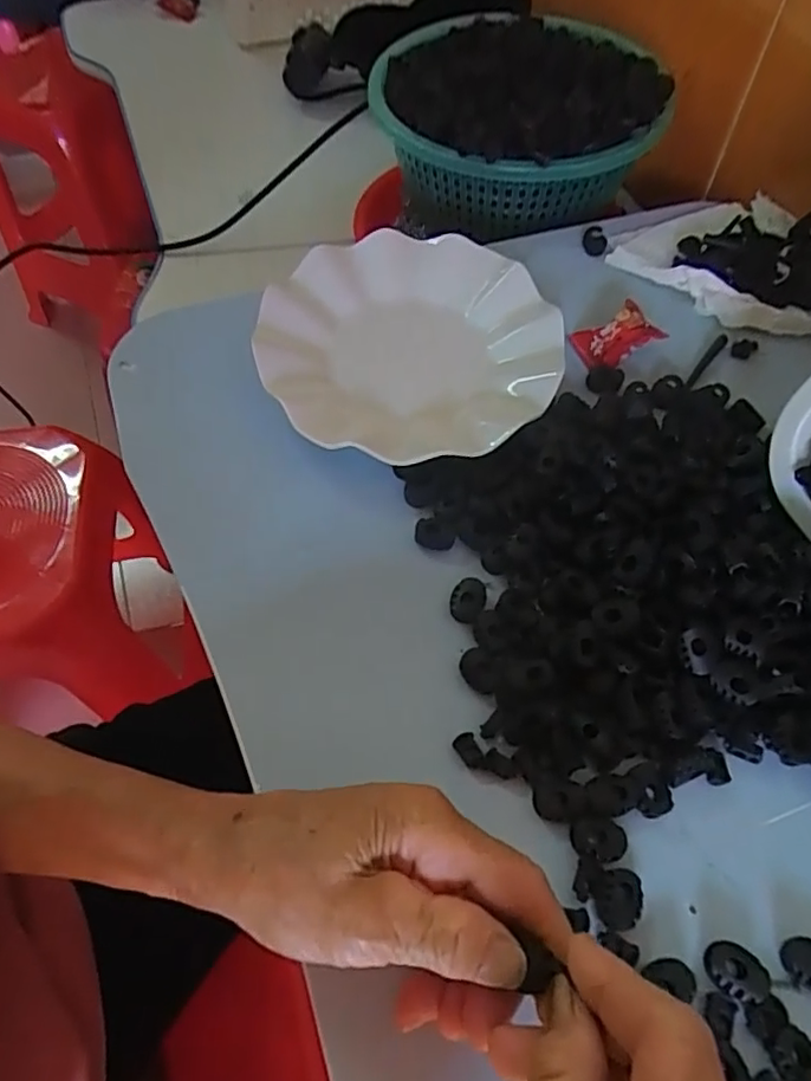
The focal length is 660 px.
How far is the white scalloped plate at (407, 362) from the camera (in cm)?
41.5
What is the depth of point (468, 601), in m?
0.326
